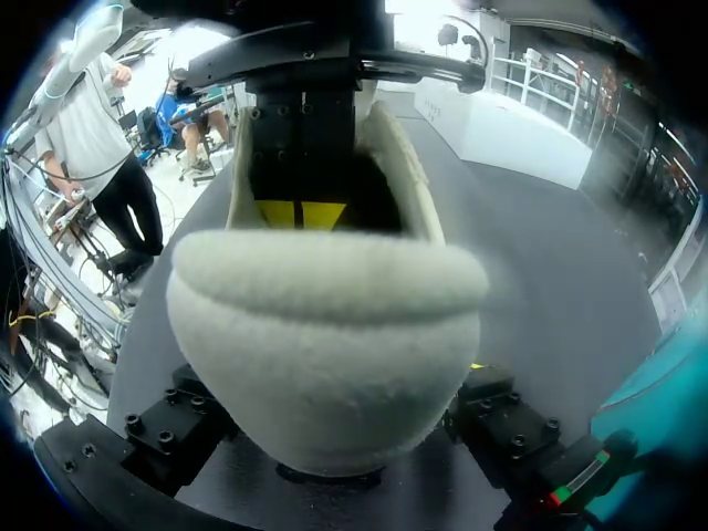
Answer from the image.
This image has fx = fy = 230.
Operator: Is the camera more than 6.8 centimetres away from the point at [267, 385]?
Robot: no
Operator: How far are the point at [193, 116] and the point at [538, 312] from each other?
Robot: 222.4 centimetres
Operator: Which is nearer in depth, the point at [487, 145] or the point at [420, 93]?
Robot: the point at [487, 145]
